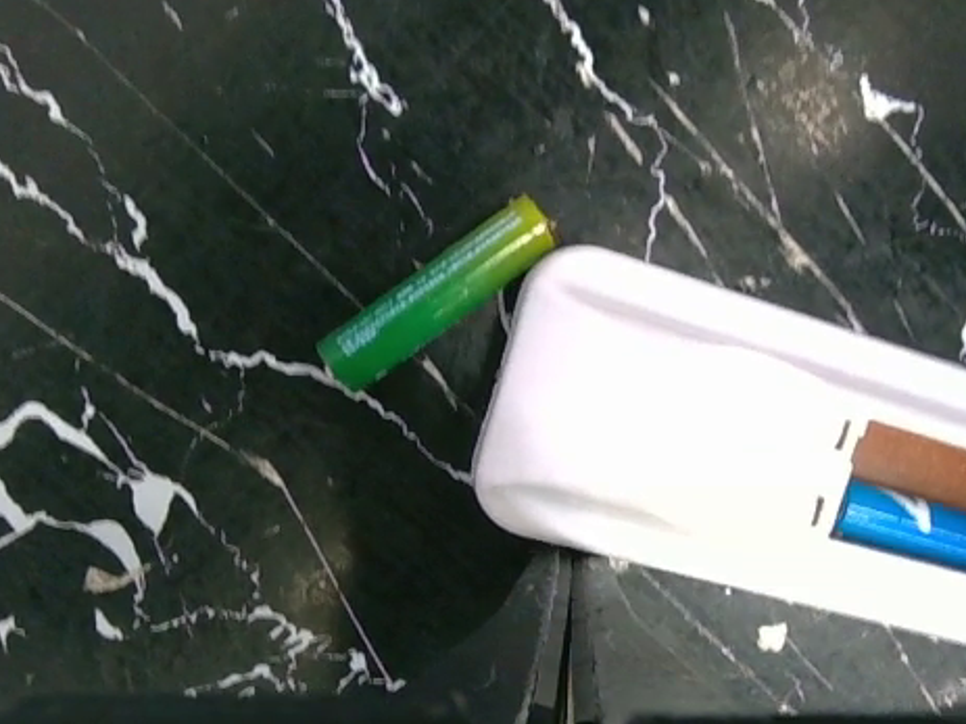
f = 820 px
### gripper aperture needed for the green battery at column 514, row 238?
Best guess: 1.0 cm.

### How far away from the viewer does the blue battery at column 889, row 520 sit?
The depth is 14.2 cm.

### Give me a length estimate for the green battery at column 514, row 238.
I'd guess 4.3 cm.

